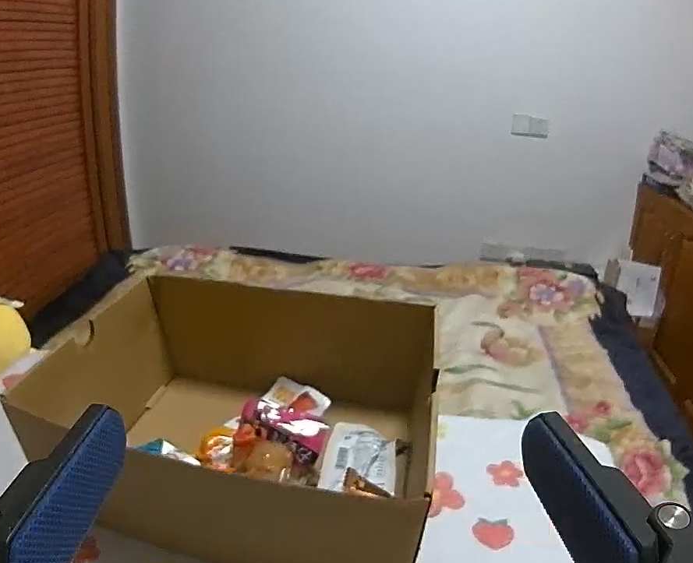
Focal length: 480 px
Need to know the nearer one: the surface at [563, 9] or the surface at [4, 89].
surface at [4, 89]
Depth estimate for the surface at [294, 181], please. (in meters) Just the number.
2.20
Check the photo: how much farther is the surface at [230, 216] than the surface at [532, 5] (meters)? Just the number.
0.60
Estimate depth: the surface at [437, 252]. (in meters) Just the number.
2.25
